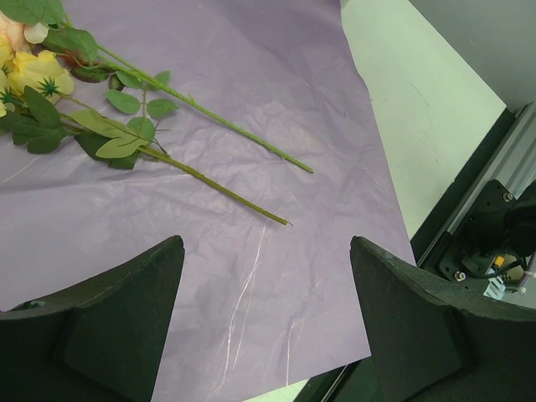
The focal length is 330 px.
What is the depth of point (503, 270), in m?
0.491
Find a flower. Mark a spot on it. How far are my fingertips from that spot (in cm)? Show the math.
Where the fingertips would meet: at (266, 244), depth ~ 14.9 cm
Flower: at (39, 71), depth ~ 33.8 cm
Ahead = object depth - fingertip depth = 33.8 - 14.9 = 18.9 cm
Right of the fingertips ~ -23.8 cm
Down from the fingertips ~ -15.7 cm
Total distance = sqrt(ahead**2 + right**2 + down**2) = sqrt(18.9**2 + (-23.8)**2 + (-15.7)**2) = 34.2 cm
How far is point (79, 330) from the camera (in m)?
0.069
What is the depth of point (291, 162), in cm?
43.9
